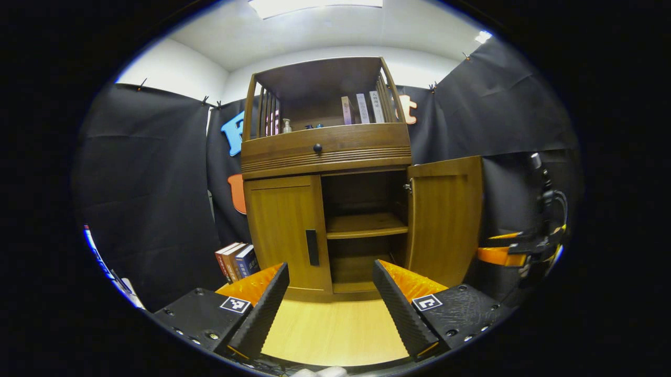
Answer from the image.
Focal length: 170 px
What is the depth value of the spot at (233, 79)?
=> 101.4 cm
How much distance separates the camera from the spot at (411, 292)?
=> 8.2 cm
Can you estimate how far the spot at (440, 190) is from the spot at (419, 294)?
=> 30.7 cm
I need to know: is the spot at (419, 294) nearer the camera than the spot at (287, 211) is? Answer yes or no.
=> Yes
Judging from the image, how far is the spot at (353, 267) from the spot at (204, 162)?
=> 116.7 cm
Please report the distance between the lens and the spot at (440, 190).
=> 31.5 cm
